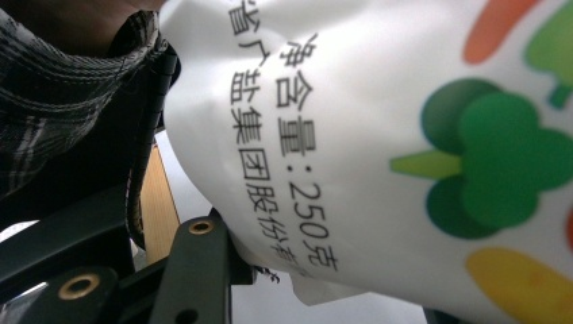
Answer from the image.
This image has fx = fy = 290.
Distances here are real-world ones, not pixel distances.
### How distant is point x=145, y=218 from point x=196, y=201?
~2.5 inches

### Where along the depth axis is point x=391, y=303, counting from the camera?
About 6.5 inches.

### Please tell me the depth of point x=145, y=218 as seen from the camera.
Depth: 11.9 inches.

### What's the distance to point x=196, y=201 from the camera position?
Depth: 11.2 inches.

